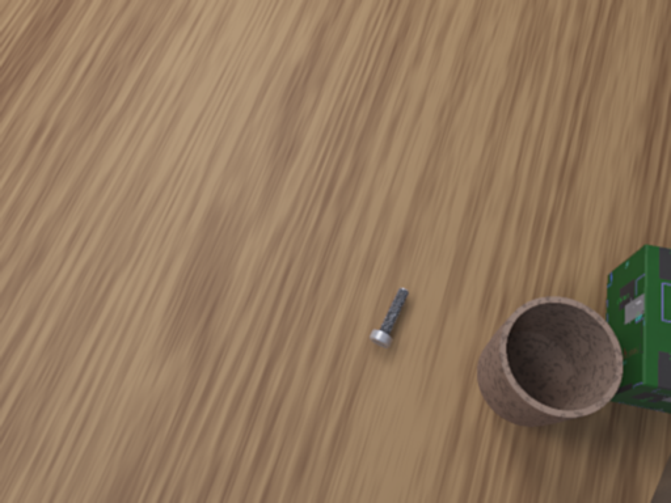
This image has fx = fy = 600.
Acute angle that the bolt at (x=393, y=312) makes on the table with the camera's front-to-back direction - 27 deg
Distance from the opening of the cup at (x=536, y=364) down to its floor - 0.046 m
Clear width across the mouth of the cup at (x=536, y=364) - 0.046 m
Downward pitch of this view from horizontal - 68 deg
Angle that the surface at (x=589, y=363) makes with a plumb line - 2 deg
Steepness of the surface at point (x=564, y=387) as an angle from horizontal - 0 deg
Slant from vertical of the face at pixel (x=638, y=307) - 2 deg
